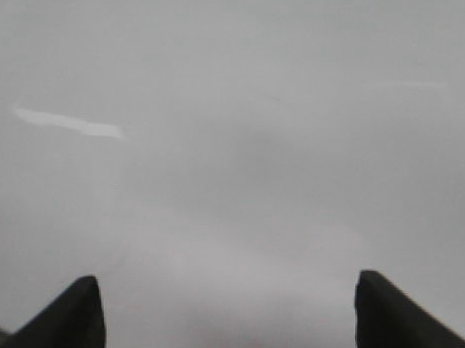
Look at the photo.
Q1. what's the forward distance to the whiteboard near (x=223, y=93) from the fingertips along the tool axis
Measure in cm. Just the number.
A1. 12.8

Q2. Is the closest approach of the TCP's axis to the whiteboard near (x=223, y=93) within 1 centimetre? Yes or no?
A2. no

